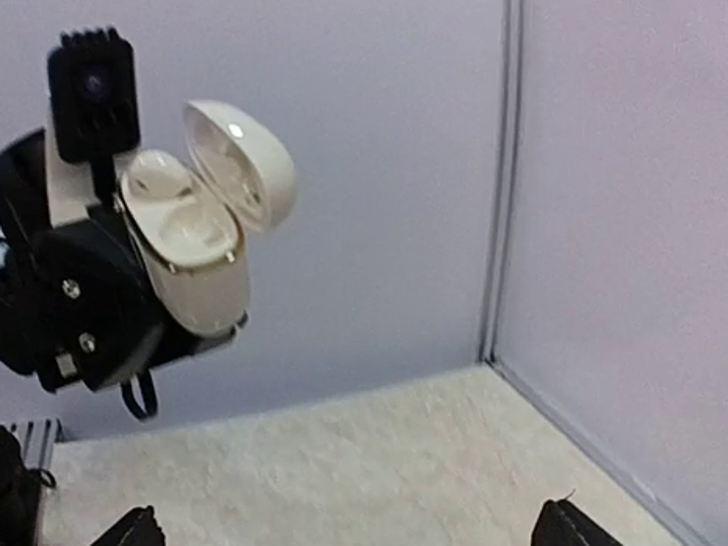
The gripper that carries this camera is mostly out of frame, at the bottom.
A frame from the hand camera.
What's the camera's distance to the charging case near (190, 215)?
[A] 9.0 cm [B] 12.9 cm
B
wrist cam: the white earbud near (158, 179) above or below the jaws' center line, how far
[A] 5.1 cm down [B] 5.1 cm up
B
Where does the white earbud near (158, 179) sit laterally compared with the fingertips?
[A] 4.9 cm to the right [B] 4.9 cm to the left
B
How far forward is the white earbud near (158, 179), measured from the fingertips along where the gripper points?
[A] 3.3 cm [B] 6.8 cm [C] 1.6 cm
B
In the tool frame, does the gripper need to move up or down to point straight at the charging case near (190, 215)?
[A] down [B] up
B
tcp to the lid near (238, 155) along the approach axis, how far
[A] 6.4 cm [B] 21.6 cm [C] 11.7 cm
A
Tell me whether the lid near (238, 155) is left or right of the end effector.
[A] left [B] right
A
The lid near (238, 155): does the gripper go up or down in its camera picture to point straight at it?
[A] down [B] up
B
